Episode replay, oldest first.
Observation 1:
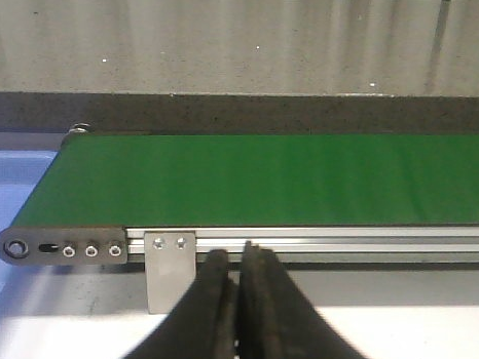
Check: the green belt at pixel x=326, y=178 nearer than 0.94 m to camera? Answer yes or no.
yes
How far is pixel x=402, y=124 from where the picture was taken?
0.510 m
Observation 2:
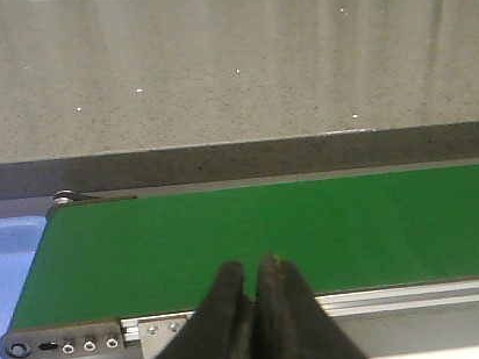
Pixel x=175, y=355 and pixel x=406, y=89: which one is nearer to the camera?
pixel x=175, y=355
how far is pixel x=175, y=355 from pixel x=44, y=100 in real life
0.635 m
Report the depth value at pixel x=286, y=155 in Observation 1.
0.425 m
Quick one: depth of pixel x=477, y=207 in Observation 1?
0.356 m
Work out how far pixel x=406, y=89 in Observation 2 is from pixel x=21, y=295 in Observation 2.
0.444 m
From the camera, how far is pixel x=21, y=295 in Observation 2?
0.420 m
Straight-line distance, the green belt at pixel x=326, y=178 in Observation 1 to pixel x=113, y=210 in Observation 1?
0.161 m
